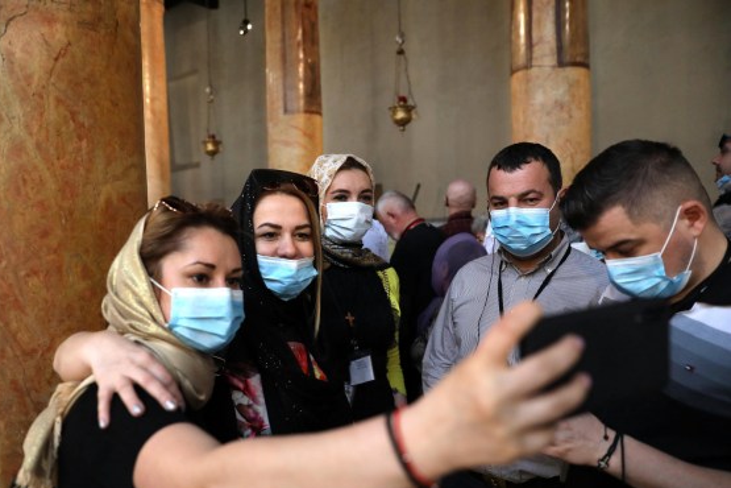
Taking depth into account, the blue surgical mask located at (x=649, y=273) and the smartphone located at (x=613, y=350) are 0.49 m apart.
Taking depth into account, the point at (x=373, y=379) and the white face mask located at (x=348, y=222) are 0.38 m apart.
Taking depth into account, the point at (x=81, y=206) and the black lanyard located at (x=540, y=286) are 0.80 m apart.
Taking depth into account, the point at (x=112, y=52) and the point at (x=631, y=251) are 0.83 m apart.
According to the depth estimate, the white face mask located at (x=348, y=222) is 2.00 m from the camera.
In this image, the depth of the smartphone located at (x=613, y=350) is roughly 0.85 m.
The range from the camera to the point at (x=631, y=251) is 1.30 m.
